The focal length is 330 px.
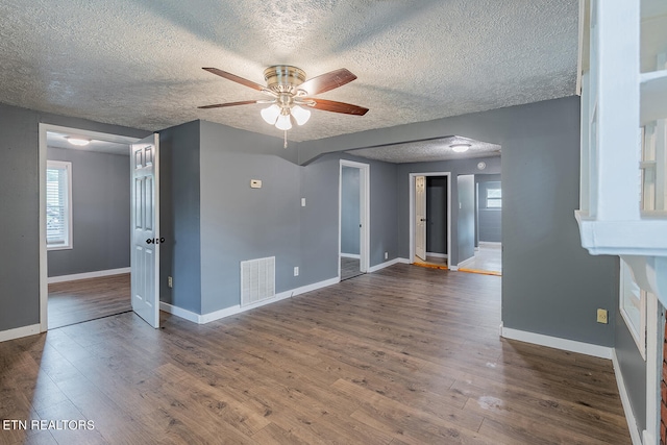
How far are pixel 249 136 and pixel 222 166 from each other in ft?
1.95

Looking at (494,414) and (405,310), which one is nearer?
(494,414)

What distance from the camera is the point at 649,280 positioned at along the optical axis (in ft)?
2.37

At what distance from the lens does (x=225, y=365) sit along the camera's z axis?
2.73 meters

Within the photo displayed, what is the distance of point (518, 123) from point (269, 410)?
329 cm

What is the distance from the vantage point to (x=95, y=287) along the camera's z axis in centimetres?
534

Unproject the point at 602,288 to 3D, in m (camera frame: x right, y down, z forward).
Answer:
(2.34, 0.57, 2.84)

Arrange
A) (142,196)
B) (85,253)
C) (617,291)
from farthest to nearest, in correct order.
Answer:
(85,253), (142,196), (617,291)

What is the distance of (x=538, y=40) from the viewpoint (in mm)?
1919

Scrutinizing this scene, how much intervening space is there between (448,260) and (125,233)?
21.3ft

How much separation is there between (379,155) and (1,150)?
5184 mm

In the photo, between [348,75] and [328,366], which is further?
[328,366]

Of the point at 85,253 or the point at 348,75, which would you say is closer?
the point at 348,75

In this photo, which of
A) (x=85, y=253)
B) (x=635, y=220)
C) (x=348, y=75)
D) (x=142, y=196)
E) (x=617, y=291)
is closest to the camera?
(x=635, y=220)

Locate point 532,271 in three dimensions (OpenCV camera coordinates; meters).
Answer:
(1.92, 0.47, 3.15)

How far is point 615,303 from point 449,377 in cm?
155

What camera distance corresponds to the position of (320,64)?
2.24 m

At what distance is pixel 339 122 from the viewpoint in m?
3.72

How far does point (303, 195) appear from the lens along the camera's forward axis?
5016 millimetres

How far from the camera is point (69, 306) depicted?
4.28 meters

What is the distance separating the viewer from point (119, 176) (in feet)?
20.9

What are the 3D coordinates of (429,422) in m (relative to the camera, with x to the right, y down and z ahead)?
(0.59, 1.22, 2.00)

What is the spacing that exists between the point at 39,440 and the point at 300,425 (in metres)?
1.48
